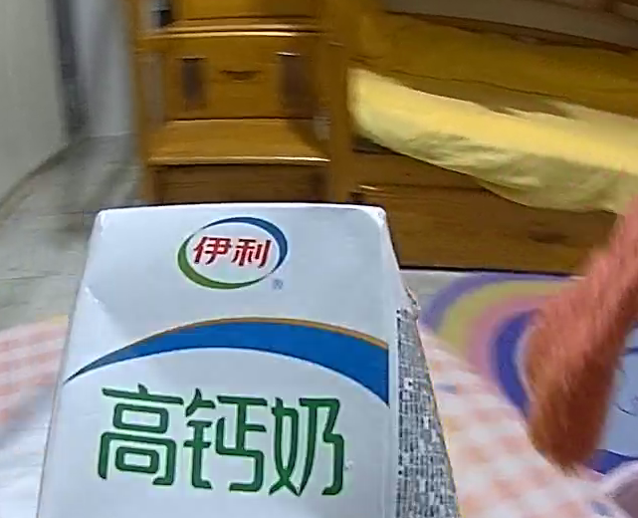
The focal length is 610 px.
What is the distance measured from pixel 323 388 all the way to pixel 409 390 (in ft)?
0.054

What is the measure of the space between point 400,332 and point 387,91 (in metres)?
1.485

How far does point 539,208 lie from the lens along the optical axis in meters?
1.457

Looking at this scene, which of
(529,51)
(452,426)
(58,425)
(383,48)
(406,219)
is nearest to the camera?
(58,425)

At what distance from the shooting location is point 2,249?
1665 millimetres

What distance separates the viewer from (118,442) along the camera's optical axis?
101mm

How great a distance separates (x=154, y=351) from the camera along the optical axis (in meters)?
0.112

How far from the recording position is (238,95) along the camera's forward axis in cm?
167.5

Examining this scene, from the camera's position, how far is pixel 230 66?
1643 mm

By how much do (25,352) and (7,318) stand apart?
1.003 m

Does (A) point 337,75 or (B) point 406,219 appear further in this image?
(B) point 406,219

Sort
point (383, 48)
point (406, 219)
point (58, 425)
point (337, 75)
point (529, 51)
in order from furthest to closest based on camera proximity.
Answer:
point (529, 51)
point (383, 48)
point (406, 219)
point (337, 75)
point (58, 425)

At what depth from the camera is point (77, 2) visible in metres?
2.499

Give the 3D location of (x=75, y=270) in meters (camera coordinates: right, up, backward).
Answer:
(-0.629, -0.012, -1.513)

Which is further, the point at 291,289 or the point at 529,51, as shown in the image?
the point at 529,51

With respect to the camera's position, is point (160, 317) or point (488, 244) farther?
point (488, 244)

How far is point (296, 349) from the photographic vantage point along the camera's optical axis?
0.114 meters

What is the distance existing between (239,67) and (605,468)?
133.4 cm

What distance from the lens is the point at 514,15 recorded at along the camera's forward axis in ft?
8.561

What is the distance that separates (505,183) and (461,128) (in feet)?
0.535

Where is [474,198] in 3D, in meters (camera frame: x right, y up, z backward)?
(0.371, 0.154, -1.445)

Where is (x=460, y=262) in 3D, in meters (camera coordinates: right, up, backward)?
(0.353, 0.000, -1.516)

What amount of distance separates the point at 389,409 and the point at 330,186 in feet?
4.403
